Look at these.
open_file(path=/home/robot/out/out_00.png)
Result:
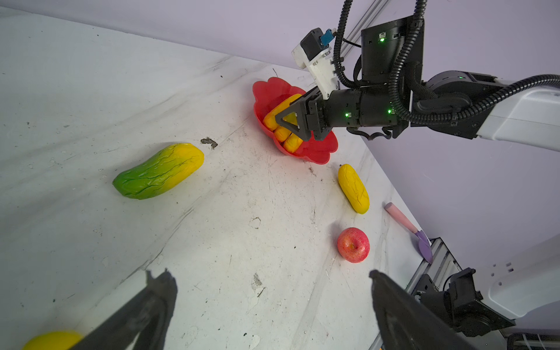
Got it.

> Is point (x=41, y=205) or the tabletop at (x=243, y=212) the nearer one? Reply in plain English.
Looks like point (x=41, y=205).
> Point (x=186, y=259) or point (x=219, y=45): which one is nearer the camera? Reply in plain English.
Point (x=186, y=259) sits closer.
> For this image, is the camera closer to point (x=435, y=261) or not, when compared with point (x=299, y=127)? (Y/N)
N.
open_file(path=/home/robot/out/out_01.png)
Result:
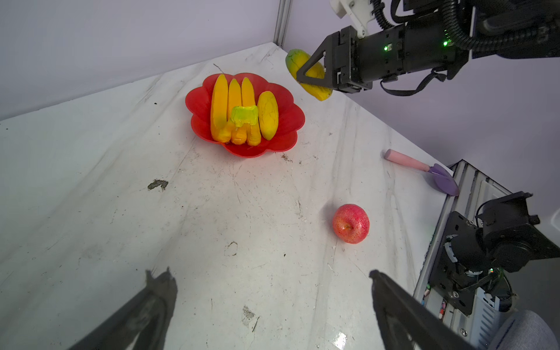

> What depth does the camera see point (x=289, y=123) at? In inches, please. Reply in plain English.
Point (x=289, y=123) sits about 18 inches away.
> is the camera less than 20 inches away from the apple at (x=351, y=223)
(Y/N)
Y.
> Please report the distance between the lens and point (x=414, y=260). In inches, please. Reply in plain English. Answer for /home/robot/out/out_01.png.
The depth is 15 inches.
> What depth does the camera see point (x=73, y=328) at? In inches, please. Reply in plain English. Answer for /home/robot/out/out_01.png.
I'd estimate 9 inches.
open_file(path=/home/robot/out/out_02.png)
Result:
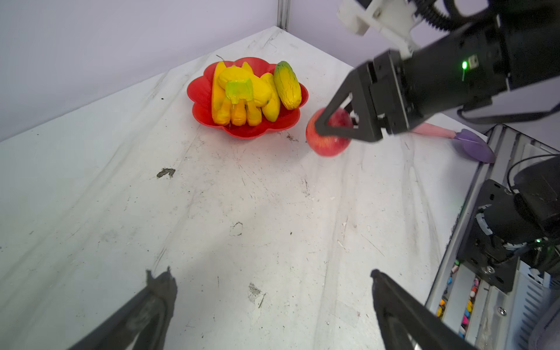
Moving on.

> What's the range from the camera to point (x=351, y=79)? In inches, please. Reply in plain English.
About 7 inches.
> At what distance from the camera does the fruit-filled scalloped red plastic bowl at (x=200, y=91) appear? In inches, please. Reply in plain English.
I'd estimate 17 inches.
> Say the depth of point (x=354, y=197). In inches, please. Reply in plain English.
Looks like 14 inches.
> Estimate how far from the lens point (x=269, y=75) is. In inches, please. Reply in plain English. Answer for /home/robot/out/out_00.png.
24 inches, roughly.
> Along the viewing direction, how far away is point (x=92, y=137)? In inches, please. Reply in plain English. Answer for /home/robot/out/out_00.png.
I'd say 11 inches.
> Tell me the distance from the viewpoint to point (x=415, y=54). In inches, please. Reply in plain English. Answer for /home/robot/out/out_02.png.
7 inches from the camera.
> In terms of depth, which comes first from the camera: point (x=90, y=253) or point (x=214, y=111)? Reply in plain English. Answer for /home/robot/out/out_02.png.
Should be point (x=90, y=253).
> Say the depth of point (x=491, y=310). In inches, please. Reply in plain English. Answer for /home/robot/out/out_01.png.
14 inches, roughly.
